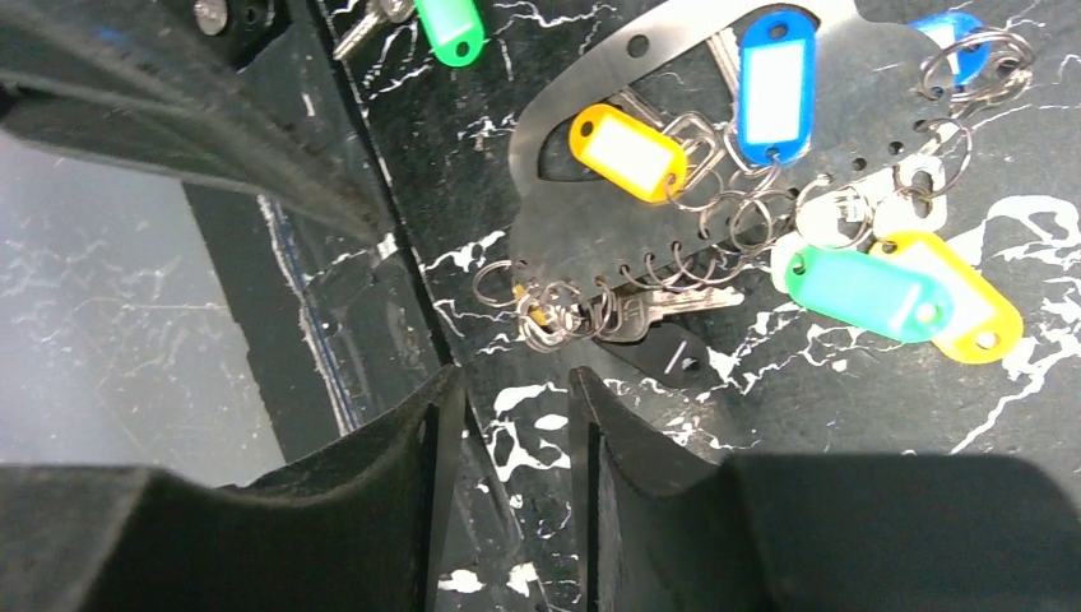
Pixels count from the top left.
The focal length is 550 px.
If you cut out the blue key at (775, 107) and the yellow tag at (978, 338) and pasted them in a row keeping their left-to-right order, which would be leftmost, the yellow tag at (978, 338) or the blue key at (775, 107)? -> the blue key
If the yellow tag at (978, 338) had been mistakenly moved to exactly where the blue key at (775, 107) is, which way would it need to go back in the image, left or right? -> right
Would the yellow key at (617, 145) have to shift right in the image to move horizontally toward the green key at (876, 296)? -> yes
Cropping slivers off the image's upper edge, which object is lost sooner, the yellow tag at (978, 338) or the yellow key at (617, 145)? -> the yellow key
